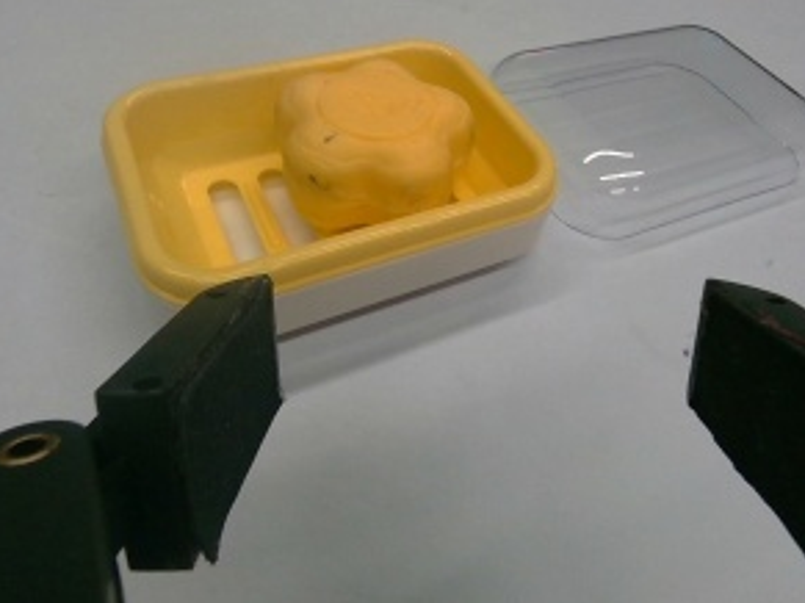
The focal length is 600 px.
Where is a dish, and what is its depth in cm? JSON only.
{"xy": [178, 172], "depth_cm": 20.5}
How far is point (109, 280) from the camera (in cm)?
18.9
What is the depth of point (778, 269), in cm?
22.5
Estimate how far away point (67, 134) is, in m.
0.228
